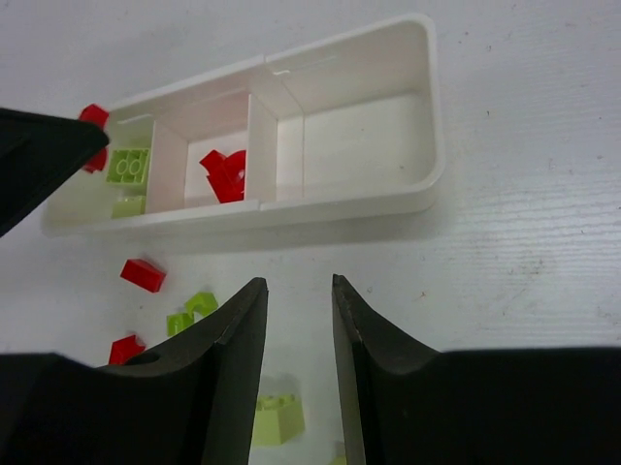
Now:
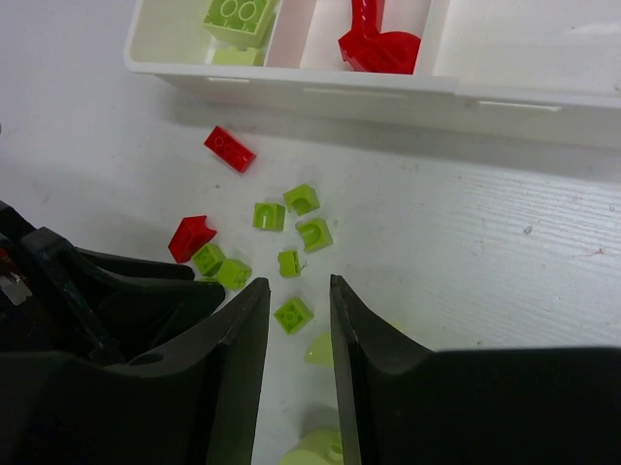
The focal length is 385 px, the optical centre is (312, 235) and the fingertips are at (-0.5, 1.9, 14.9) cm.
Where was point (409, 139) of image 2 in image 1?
[272, 236]
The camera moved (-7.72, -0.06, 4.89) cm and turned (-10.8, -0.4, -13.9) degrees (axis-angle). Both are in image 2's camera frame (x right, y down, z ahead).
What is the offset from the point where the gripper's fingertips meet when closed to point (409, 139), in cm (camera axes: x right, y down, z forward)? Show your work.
In image 1: (272, 236)
Lens distortion: small
With the camera's turn undone = (272, 236) rotated by (10.8, 0.4, 13.9) degrees = (284, 154)
Parallax in x = 284 − 409 = -125 px
Pixels from centre = 284 − 312 = -28 px
Depth = (focal length × move right − pixels from centre × move ahead) / parallax = (385 × (-7.72) − (-28) × 4.89) / (-125) = (-2972.2 − (-136.92)) / (-125) = -2835.28 / (-125) = 22.7 cm
Right of the camera = (x − centre x) × depth / focal length = (409 − 312) × 22.7 / 385 = 5.7 cm
Down from the camera = (y − centre y) × depth / focal length = (139 − 235) × 22.7 / 385 = -5.7 cm
From the fingertips = (right, down, depth) − fingertips = (5.7, -5.7, 22.7) − (-0.5, 1.9, 14.9) = (6.2, -7.6, 7.8) cm
Between the fingers? no
